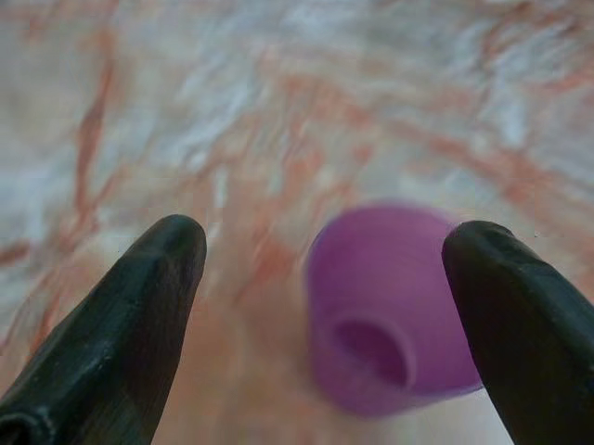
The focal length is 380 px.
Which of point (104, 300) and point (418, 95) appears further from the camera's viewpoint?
point (418, 95)

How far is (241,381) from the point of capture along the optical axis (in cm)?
18.0

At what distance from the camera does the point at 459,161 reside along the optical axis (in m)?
0.304

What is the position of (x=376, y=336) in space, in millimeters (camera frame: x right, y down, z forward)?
(35, 53, 173)

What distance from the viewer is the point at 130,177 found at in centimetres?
26.5

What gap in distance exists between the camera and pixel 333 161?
0.955 feet

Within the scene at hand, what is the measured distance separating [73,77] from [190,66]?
106 mm

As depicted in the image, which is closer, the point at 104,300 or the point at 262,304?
the point at 104,300

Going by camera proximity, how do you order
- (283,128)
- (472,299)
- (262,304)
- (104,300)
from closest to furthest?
(104,300) < (472,299) < (262,304) < (283,128)

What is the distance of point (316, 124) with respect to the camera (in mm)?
322

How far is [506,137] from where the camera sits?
0.333 metres

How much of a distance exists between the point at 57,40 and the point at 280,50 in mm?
233

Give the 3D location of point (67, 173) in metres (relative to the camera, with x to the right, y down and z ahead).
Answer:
(-0.164, -0.035, 0.264)

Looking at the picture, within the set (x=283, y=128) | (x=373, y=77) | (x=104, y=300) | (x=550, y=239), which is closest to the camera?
(x=104, y=300)

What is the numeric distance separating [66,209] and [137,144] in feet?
0.244

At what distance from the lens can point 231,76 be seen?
36.5 cm

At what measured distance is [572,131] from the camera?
34.8cm

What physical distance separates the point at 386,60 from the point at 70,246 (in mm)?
356

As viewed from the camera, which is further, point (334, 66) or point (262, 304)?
point (334, 66)

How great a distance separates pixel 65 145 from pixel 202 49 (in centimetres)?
18.5

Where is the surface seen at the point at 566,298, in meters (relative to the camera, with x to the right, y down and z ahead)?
(0.046, 0.013, 0.065)

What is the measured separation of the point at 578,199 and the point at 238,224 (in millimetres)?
256

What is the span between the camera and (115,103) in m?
0.324
